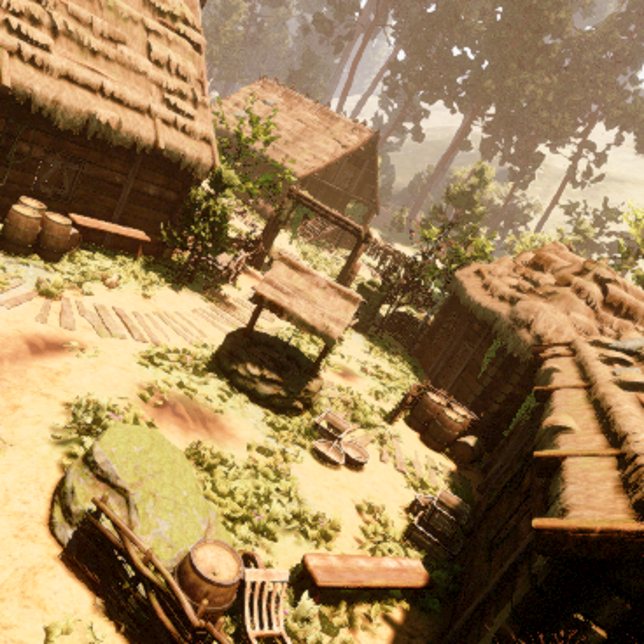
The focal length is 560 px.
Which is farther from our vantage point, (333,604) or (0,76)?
(0,76)

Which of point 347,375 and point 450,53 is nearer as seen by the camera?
point 347,375

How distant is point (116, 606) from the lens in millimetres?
6072

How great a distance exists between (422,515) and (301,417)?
11.6ft

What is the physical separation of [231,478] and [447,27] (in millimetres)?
64549

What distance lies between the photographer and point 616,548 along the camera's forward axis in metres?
4.85

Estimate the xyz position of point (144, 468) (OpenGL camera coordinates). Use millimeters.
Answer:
(-2336, -1934, -7145)

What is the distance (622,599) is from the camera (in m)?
4.87

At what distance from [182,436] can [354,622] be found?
4212 millimetres

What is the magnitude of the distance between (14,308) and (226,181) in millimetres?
7038

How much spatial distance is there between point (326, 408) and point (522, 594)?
8128 mm

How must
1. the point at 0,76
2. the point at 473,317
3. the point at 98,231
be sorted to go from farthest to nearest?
the point at 473,317 > the point at 98,231 > the point at 0,76

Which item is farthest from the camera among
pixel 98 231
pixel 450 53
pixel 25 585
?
pixel 450 53

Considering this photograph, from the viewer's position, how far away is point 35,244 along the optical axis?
1329cm

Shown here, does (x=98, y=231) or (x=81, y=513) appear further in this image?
(x=98, y=231)

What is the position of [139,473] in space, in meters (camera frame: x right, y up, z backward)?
(-2.38, -1.98, -7.05)

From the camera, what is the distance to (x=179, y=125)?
16.2 metres

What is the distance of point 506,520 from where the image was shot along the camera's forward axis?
934 cm

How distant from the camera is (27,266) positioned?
12.7 metres

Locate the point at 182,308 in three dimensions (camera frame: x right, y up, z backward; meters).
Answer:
(-3.84, 0.31, -15.29)

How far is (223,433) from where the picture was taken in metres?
10.5

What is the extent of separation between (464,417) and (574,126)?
55423mm

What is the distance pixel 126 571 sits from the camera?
6.35 metres
